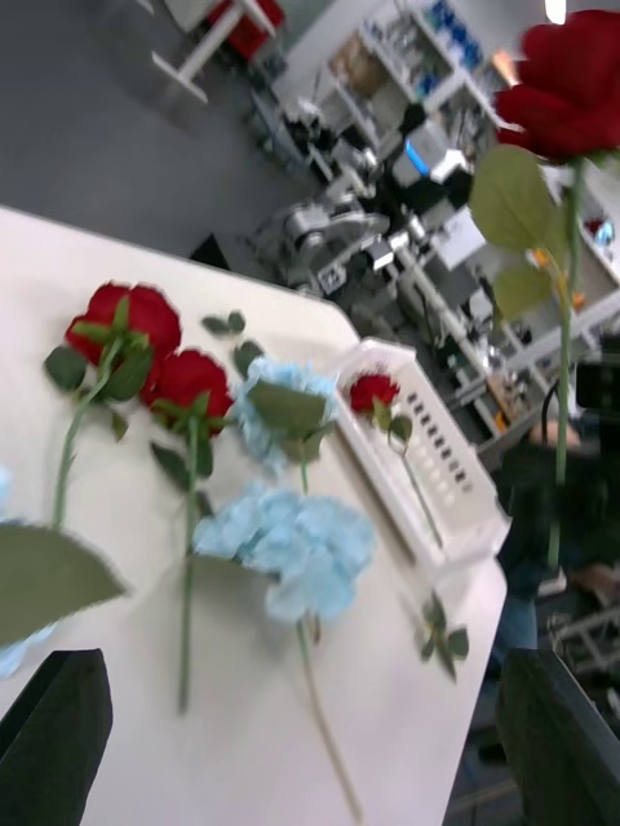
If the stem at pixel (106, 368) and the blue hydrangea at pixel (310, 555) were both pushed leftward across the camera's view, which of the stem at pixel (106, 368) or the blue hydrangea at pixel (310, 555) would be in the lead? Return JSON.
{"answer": "the stem"}
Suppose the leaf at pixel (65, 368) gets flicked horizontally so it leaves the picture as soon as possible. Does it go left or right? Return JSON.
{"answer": "left"}
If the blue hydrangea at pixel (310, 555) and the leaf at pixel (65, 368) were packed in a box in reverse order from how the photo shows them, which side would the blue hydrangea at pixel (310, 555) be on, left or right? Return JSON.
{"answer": "left"}
